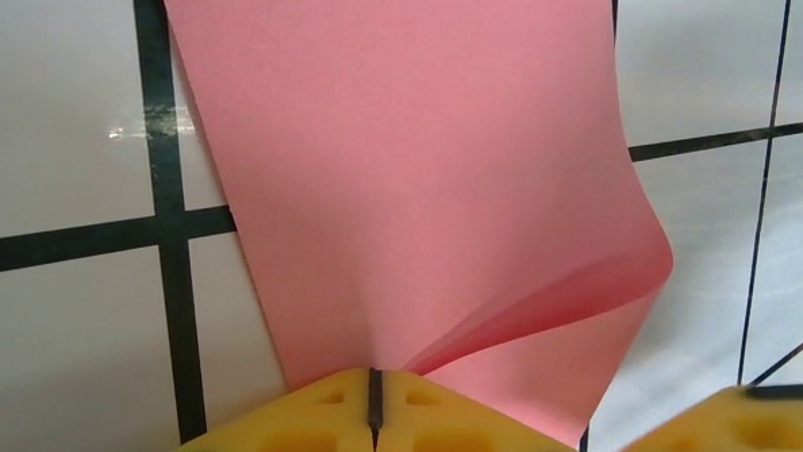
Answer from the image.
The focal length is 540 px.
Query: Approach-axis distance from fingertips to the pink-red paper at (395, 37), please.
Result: 0.8 in or so.
